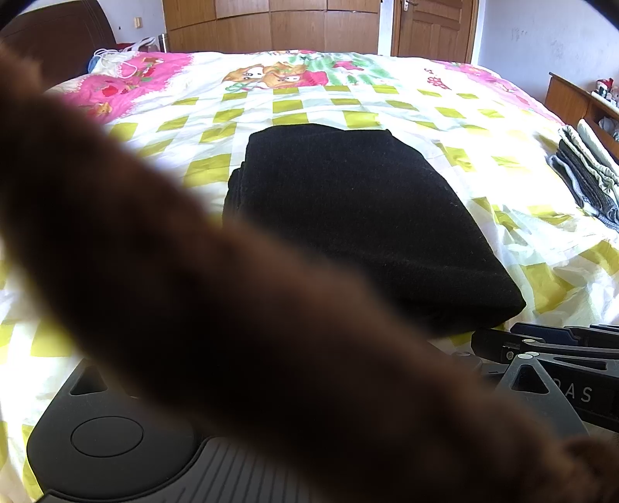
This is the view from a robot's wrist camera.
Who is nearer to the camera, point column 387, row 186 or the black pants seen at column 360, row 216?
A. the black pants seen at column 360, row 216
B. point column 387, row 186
A
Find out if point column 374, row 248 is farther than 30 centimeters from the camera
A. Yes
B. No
B
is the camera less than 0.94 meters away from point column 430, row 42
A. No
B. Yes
A
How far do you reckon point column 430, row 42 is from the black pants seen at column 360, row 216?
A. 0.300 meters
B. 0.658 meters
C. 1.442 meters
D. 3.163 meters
D
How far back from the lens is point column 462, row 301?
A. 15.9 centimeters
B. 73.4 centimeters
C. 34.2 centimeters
A
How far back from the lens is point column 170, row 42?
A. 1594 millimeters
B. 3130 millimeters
A
